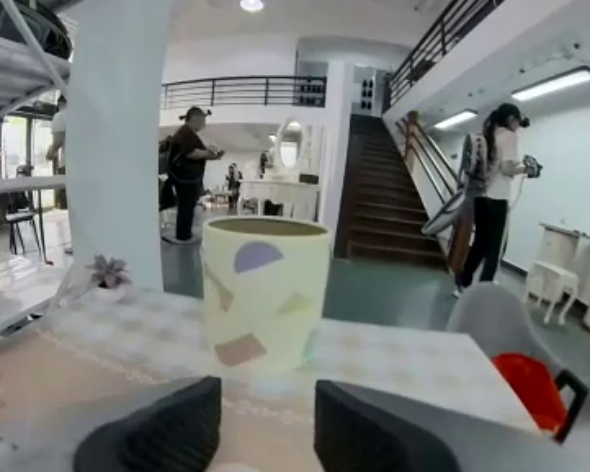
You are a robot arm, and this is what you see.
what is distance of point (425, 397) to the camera Roughly 10.5 inches from the viewpoint.
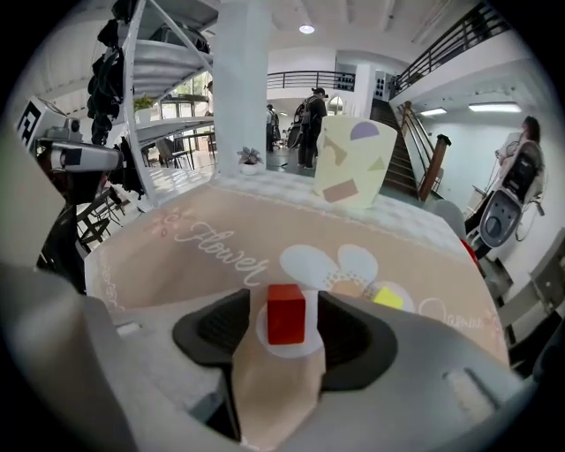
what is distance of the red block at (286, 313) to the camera Roughly 3.7 inches from the viewpoint.
